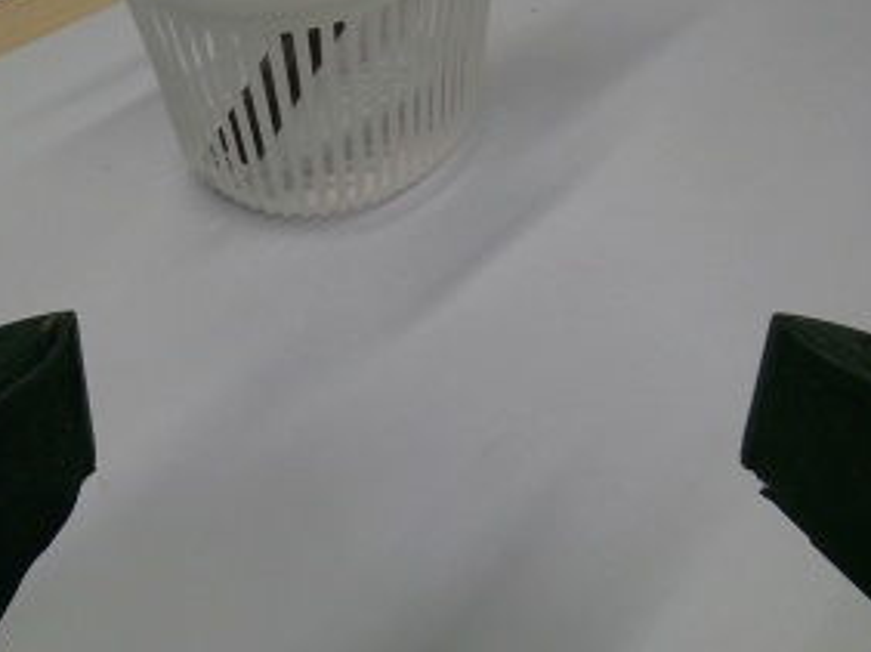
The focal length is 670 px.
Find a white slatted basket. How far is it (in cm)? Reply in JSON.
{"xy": [319, 66], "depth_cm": 19.8}
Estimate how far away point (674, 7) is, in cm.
33.2
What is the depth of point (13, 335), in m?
0.085
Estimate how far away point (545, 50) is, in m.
0.312
